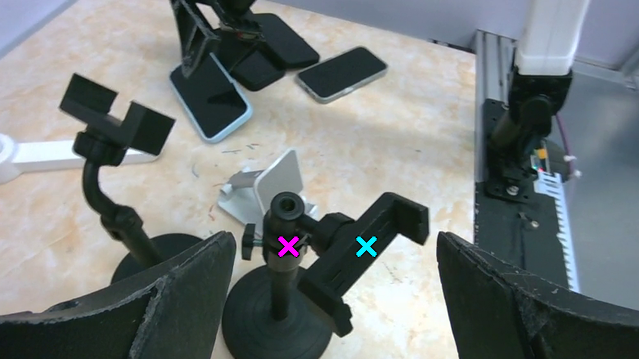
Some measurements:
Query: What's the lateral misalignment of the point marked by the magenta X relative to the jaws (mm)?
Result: left 26mm
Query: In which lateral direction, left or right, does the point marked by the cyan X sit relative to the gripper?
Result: right
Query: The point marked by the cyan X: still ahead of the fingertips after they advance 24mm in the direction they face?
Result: no
